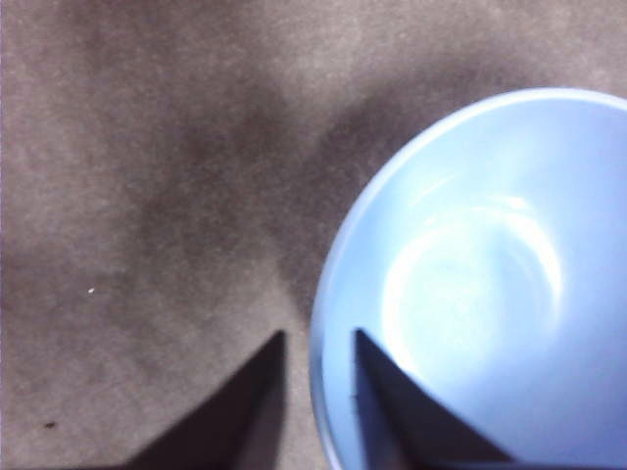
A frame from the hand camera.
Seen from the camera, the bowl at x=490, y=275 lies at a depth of 6.5 inches.
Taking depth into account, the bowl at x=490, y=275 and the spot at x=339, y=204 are 2.4 inches apart.
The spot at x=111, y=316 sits 6.1 inches from the camera.
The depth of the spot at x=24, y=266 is 6.0 inches.
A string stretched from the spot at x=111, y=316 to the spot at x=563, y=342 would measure 6.3 inches.
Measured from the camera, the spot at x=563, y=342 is 6.4 inches away.
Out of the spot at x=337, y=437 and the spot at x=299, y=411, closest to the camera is the spot at x=337, y=437.
